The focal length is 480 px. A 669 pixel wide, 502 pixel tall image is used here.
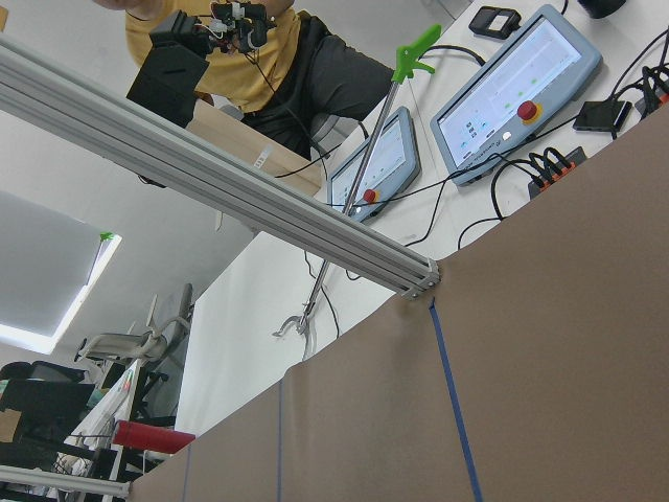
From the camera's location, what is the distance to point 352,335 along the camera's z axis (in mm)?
817

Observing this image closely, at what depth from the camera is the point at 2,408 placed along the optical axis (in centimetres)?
192.0

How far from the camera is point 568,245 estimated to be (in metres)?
0.554

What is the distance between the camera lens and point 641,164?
520 millimetres

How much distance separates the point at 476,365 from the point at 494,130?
0.441m

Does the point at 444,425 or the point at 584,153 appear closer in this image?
the point at 444,425

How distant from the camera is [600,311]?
0.496 meters

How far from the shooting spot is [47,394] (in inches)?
77.95

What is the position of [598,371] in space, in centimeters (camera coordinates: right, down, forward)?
(25.9, 12.1, 47.5)

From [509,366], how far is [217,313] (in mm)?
1251

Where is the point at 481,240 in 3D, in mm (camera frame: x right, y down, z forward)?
(200, -13, 662)

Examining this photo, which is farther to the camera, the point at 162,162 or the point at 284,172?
the point at 284,172

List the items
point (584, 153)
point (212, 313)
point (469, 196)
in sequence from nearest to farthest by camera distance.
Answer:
point (584, 153) < point (469, 196) < point (212, 313)

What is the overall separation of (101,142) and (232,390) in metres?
0.983

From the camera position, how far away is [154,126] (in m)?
0.487

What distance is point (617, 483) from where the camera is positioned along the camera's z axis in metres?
0.425

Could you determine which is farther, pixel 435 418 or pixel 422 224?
pixel 422 224

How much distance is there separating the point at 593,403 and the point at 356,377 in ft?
1.226

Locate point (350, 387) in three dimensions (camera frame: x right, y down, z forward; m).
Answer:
(0.024, 0.220, 0.771)

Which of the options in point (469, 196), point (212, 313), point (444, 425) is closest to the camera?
point (444, 425)

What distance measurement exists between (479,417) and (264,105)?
1334mm

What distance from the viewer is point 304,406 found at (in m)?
0.850

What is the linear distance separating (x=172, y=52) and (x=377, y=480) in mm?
949
